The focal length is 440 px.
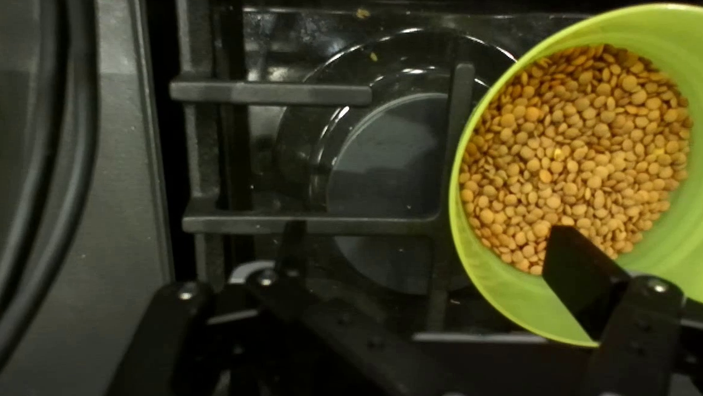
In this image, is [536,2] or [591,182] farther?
[536,2]

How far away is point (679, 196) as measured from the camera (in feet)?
0.618

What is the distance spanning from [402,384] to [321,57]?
0.206m

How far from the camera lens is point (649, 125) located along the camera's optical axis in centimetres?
17.9

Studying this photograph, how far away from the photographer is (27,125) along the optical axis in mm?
189

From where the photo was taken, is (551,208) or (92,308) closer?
(551,208)

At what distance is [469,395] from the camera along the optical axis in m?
0.071

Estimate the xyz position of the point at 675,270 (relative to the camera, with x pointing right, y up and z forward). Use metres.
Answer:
(0.128, -0.029, 0.177)

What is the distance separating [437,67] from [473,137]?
82 mm

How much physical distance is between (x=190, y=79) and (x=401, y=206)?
0.118m

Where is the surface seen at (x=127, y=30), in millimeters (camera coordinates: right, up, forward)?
(-91, 68, 180)

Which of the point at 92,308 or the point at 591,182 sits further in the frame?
the point at 92,308

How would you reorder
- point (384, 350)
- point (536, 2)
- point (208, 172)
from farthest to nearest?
point (536, 2) → point (208, 172) → point (384, 350)

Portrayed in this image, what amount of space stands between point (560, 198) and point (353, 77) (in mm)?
125

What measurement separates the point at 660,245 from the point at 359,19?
178 millimetres

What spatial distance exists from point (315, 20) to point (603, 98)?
14.6 cm

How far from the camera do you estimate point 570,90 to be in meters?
0.173

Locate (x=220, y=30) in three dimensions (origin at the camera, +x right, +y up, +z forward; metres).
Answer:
(-0.068, 0.087, 0.230)

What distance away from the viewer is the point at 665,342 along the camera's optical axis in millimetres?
88

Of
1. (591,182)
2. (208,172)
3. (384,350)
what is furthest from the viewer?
(208,172)

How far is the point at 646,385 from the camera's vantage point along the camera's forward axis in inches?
2.91

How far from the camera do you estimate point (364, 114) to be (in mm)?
224

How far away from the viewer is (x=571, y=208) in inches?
7.40
